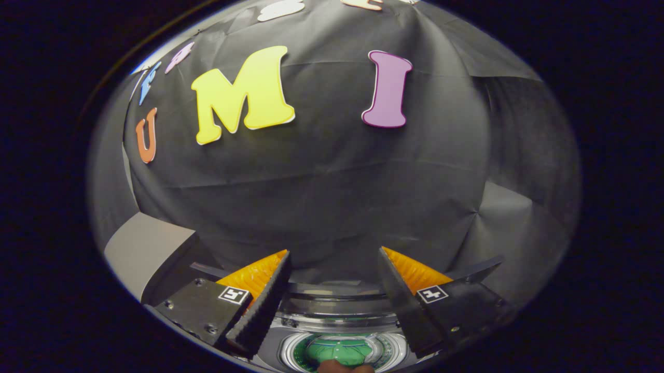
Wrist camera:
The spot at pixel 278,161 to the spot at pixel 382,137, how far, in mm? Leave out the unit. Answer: 308
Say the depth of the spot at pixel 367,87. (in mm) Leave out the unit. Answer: 363
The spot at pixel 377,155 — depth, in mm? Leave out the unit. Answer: 467
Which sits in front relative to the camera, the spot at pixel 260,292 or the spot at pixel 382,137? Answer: spot at pixel 260,292
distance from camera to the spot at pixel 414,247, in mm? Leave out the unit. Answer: 599
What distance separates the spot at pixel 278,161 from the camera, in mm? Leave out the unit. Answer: 453
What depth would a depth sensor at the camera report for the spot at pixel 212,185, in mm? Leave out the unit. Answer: 483
